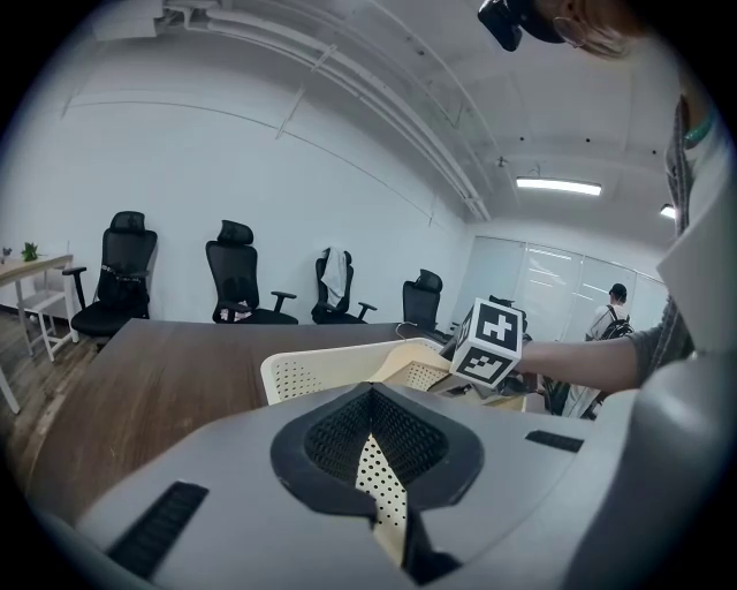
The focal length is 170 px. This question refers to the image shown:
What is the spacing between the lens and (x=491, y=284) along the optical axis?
301.6 centimetres

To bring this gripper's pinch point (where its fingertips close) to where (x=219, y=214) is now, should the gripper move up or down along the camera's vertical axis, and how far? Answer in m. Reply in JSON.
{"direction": "up", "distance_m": 0.768}

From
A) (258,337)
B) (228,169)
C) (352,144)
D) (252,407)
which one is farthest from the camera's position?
(352,144)

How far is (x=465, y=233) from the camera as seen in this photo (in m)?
3.47

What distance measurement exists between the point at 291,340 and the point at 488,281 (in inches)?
144.78

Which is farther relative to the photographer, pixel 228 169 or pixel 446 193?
pixel 446 193

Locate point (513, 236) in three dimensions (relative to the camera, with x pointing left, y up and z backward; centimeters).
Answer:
(-281.1, 117.5, -271.6)

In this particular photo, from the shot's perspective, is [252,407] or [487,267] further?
[487,267]

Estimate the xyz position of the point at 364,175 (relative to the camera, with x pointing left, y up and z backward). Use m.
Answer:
(0.045, 1.458, -1.843)

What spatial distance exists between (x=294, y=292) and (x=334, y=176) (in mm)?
1321

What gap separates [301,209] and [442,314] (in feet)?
10.91

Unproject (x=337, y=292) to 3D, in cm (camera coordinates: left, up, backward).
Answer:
(32.6, 5.4, -185.7)

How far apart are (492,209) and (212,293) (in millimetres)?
4789

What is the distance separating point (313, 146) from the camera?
1.42m

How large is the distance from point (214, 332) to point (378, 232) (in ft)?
6.82

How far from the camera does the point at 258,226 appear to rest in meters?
1.39

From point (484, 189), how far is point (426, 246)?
2128 millimetres

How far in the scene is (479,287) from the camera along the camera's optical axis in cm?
318.4

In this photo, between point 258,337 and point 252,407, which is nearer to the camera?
point 252,407

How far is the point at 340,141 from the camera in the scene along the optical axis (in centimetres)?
154.3

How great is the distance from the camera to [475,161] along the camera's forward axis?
2.25 metres

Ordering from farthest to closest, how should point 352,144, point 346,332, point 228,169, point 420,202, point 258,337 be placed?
point 420,202, point 352,144, point 228,169, point 346,332, point 258,337

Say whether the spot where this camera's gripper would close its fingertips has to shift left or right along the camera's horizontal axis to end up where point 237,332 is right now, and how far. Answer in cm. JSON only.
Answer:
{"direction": "left", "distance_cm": 41.1}

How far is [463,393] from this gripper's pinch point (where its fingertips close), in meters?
0.22

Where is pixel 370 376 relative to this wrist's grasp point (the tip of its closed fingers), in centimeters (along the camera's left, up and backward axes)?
(0.4, -10.1, -21.2)

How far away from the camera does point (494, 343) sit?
16.2cm

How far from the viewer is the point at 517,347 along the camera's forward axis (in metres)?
0.15
